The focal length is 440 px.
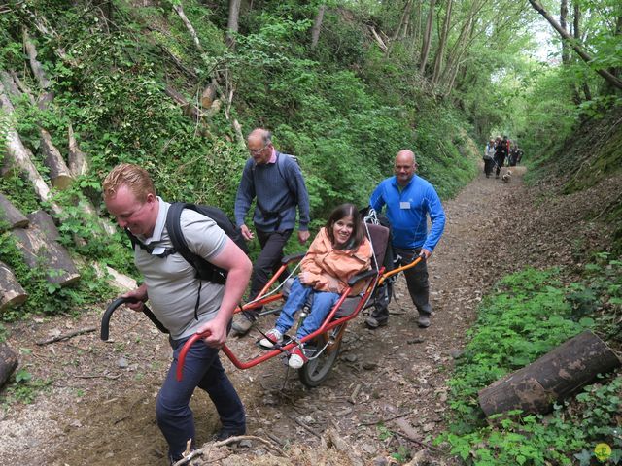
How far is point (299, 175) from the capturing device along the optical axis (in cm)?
515

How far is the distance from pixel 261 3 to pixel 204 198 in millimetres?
9744

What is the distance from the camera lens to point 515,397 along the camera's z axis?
11.1 ft

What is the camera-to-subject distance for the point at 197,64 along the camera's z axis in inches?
372

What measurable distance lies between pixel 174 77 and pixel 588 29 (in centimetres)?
1413

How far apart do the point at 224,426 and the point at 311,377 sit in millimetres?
1193

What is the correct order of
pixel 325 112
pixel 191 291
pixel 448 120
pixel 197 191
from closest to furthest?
pixel 191 291
pixel 197 191
pixel 325 112
pixel 448 120

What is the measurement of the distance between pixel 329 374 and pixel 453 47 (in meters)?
28.2

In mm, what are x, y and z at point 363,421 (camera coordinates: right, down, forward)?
(477, 1703, 3963)

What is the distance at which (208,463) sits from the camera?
2203mm

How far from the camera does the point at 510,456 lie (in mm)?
2934

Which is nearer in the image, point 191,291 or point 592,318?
point 191,291

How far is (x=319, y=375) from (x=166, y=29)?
8.55 meters

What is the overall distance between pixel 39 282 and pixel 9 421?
5.31ft

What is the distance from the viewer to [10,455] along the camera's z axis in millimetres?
3271

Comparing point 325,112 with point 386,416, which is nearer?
point 386,416

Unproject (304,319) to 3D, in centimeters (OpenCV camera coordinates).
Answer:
(-6, 80, 403)

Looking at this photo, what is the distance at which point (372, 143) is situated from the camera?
1192cm

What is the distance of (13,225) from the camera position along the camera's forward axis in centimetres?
480

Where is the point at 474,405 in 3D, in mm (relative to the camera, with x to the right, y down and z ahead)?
(1378, 1452, 3701)

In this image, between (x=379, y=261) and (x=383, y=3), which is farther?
(x=383, y=3)

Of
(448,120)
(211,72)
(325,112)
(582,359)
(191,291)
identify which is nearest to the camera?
(191,291)

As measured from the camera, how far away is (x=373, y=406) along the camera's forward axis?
4199 mm
